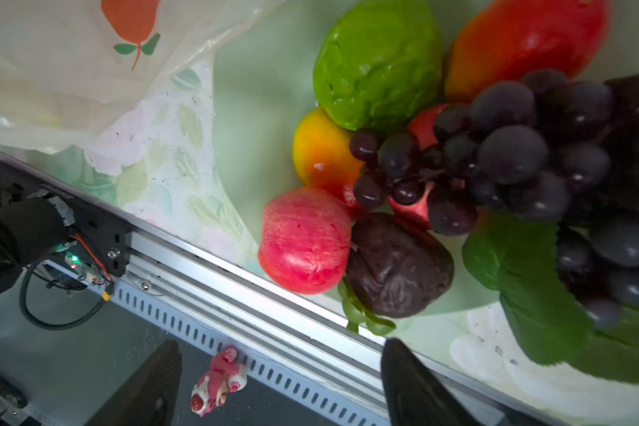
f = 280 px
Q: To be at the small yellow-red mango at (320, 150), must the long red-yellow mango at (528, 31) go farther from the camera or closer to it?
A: farther
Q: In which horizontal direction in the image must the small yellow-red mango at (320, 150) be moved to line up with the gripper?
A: left
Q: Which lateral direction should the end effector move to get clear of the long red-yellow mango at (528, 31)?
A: left
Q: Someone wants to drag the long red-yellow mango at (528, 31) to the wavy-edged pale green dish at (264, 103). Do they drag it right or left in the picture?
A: left
